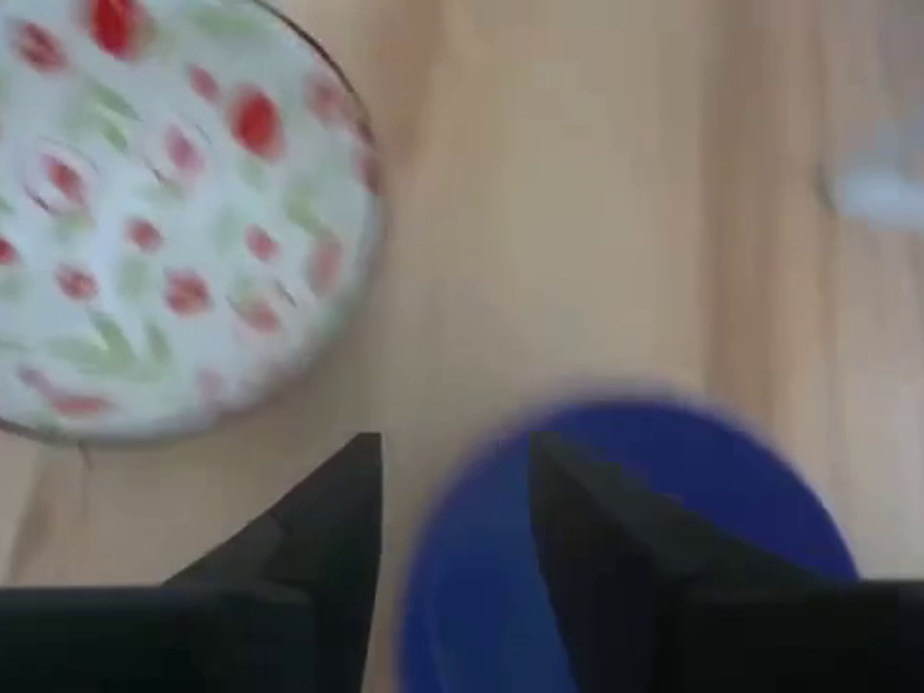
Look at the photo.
> How far ahead of the fingertips is the white red-patterned mini bowl located at (x=104, y=174), measured along the gripper's pointing direction? (in centimeters) Digits only.
9.5
> Give me the side offset to the white red-patterned mini bowl located at (x=104, y=174), measured from the fingertips. (in centimeters) Digits only. Positive means left.
9.9
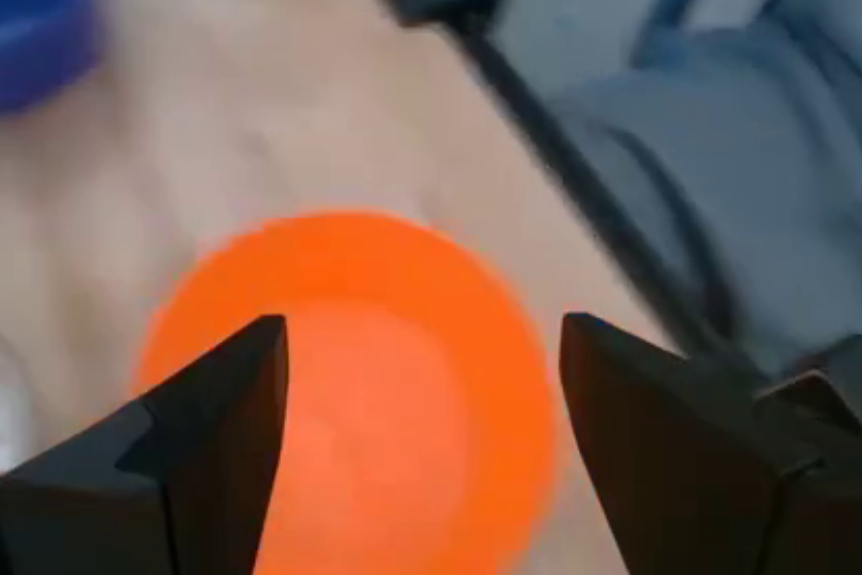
> How far ahead of the fingertips is the orange bowl located at (x=412, y=493), measured along the gripper's pointing direction? (in centimeters) Digits only.
6.9
